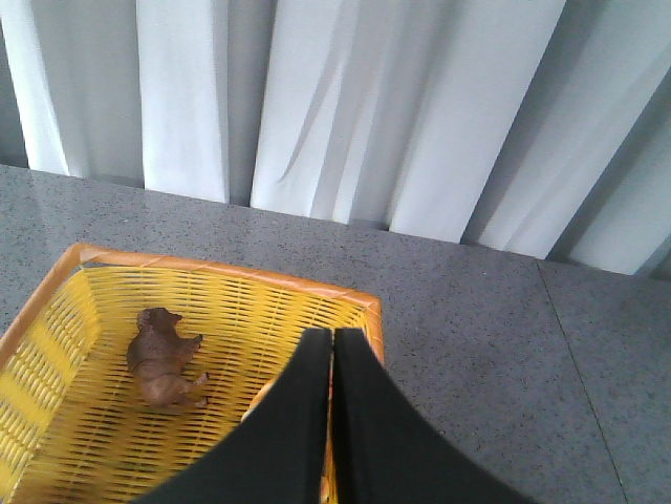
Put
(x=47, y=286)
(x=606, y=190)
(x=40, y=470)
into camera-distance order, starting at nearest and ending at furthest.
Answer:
(x=40, y=470), (x=47, y=286), (x=606, y=190)

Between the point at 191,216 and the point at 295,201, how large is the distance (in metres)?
0.126

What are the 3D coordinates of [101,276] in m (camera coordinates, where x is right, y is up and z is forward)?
(-0.204, -0.032, 0.458)

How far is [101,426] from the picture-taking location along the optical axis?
406 mm

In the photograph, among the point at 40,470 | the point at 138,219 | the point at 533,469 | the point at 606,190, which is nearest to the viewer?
the point at 40,470

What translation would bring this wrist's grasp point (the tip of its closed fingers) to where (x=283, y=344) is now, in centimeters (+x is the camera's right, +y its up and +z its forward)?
(-4.9, -6.9, 37.8)

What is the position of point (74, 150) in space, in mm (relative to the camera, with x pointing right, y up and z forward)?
(-304, 105, 615)

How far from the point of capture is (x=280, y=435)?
0.072m

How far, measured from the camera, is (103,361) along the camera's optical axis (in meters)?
0.445

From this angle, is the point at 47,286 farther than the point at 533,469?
No

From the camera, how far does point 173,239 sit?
1.922 feet

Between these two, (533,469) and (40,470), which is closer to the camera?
(40,470)

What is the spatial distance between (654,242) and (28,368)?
71.3 cm

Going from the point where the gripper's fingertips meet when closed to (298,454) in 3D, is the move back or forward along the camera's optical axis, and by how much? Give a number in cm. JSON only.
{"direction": "back", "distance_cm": 5.0}

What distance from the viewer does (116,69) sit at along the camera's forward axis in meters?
0.559

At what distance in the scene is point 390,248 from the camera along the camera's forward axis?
649 millimetres

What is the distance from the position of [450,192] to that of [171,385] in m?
0.382

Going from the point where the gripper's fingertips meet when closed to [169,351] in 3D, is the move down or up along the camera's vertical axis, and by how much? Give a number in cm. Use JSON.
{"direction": "down", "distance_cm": 6.2}

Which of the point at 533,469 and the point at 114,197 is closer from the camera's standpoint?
the point at 533,469

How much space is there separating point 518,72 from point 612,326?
13.17 inches

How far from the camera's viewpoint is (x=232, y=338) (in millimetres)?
488

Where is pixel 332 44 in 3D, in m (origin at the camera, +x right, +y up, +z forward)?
(0.001, 0.187, 0.496)

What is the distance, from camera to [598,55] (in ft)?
1.674

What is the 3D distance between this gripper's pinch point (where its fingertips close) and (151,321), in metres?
0.366

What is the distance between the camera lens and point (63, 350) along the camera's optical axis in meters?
0.422

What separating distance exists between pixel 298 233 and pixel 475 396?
273mm

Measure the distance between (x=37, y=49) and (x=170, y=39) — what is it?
0.446ft
